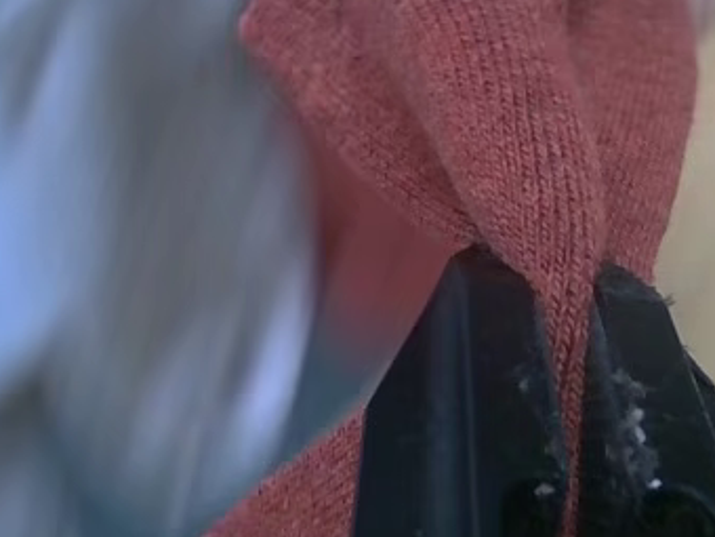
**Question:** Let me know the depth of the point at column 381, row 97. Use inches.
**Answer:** 3.8 inches

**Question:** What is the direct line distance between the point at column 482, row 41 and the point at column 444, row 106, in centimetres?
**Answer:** 0.8 centimetres

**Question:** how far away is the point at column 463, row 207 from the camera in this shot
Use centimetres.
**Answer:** 9.1 centimetres

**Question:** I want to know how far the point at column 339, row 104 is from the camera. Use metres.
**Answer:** 0.102 metres

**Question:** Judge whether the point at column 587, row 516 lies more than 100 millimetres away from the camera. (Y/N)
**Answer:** N

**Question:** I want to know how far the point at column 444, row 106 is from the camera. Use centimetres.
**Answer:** 8.5 centimetres

